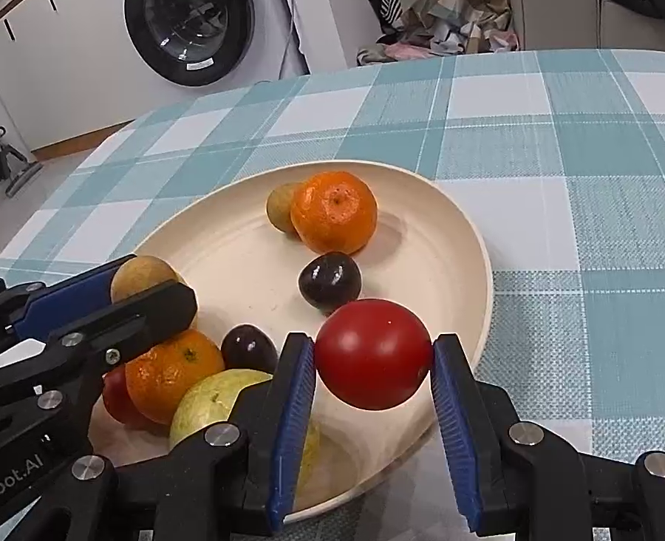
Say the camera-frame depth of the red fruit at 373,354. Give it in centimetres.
Approximately 11.1 cm
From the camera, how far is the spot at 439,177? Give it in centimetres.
Approximately 25.7 cm
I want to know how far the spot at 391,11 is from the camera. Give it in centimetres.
Approximately 153.1 cm
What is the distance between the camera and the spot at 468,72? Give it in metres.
Approximately 0.354 m
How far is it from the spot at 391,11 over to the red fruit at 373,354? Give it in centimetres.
Approximately 175.9 cm
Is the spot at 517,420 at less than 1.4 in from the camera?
No
